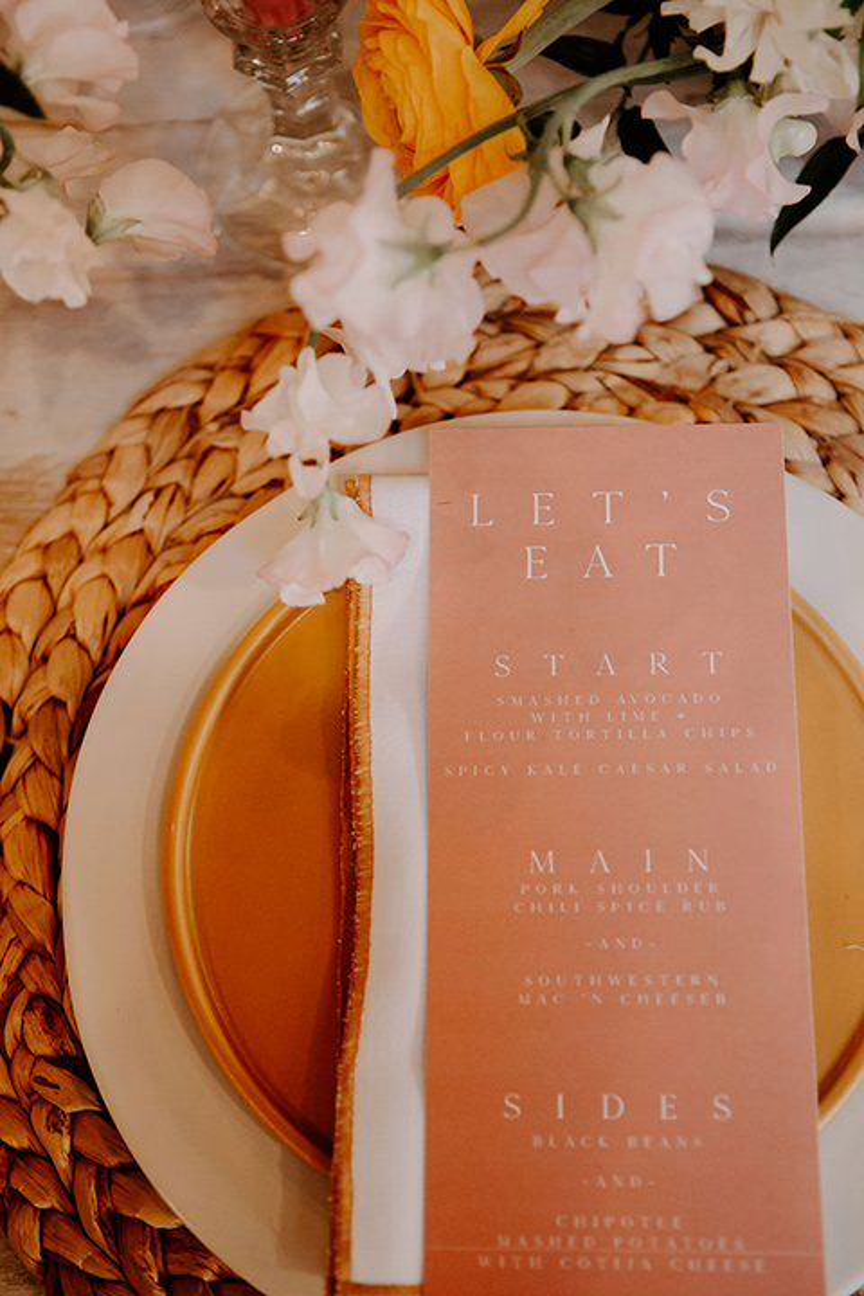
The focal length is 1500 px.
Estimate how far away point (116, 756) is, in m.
0.435
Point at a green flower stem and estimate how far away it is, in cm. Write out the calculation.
Pixel: (557, 105)
Edge pixels: (398, 188), (690, 54)
Apparent size = sqrt((690 - 398)**2 + (188 - 54)**2) = 321 px
Physical size ~ 7.6 cm
Depth = focal length * physical size / apparent size = 1500 * 7.6 / 321 = 35.5 cm
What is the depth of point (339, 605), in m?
0.447
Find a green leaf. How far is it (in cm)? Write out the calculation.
Pixel: (818, 182)
Edge pixels: (771, 249), (845, 141)
Apparent size = sqrt((845 - 771)**2 + (249 - 141)**2) = 131 px
Physical size ~ 3.9 cm
Depth = focal length * physical size / apparent size = 1500 * 3.9 / 131 = 44.7 cm
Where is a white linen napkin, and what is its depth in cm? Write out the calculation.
Pixel: (389, 917)
Edge pixels: (375, 1284), (404, 477)
Apparent size = sqrt((404 - 375)**2 + (1284 - 477)**2) = 808 px
Physical size ~ 22.2 cm
Depth = focal length * physical size / apparent size = 1500 * 22.2 / 808 = 41.2 cm
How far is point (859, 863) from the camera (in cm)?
41.8
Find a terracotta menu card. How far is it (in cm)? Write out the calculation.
Pixel: (618, 872)
Edge pixels: (603, 432), (625, 1289)
Apparent size = sqrt((625 - 603)**2 + (1289 - 432)**2) = 857 px
Physical size ~ 23.8 cm
Depth = focal length * physical size / apparent size = 1500 * 23.8 / 857 = 41.7 cm
